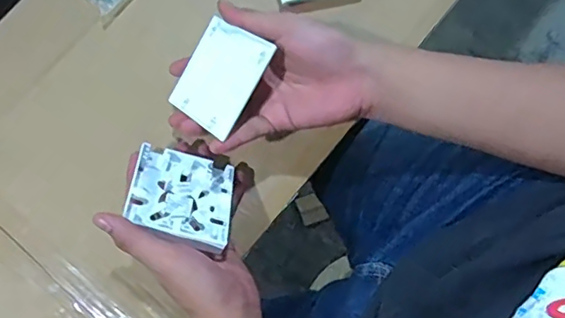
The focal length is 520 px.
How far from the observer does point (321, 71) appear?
0.415m

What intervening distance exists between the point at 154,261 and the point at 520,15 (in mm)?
1238

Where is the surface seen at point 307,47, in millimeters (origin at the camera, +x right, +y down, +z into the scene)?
(19, -87, 409)

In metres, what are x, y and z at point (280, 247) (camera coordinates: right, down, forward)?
(-0.006, 0.202, 1.197)

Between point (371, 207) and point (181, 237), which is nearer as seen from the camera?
point (181, 237)

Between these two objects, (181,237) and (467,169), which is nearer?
(181,237)

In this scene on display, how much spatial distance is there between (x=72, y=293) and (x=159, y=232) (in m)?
0.136

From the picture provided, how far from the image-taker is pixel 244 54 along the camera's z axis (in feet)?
1.402

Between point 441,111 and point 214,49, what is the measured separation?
0.194 m

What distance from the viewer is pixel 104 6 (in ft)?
1.700

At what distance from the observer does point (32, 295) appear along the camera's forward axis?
474 millimetres

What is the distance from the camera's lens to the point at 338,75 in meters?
0.412

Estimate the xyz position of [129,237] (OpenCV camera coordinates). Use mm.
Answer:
(-115, 59, 391)

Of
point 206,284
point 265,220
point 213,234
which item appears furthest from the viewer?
point 265,220

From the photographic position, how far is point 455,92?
1.325 ft

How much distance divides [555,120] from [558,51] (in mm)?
1075

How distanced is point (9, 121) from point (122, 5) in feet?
0.531

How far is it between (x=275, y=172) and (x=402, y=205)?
0.395ft

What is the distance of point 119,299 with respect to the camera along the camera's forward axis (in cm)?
47.1

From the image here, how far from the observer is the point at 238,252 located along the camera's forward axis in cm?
47.9

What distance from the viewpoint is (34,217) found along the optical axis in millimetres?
491

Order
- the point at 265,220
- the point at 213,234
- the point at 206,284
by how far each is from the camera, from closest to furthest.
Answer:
the point at 206,284
the point at 213,234
the point at 265,220

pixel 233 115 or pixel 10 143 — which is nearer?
pixel 233 115
